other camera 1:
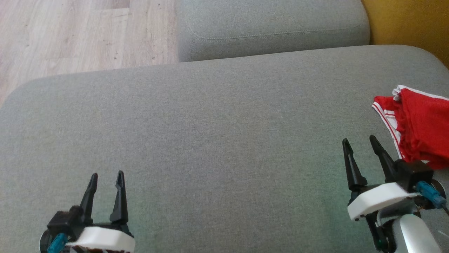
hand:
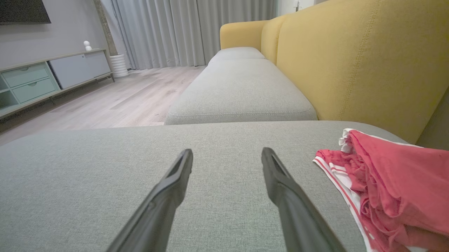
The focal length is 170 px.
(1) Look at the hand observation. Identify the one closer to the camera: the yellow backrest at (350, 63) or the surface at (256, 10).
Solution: the yellow backrest at (350, 63)
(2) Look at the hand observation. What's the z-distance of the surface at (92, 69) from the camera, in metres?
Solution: 2.29m
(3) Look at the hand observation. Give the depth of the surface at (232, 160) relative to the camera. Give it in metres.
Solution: 0.30m
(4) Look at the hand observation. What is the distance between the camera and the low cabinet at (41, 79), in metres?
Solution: 1.69m
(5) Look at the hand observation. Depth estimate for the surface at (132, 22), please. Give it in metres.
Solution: 3.19m
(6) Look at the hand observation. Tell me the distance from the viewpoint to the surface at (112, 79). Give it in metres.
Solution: 2.90m
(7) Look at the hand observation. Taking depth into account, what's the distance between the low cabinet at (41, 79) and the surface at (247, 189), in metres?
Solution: 2.49m
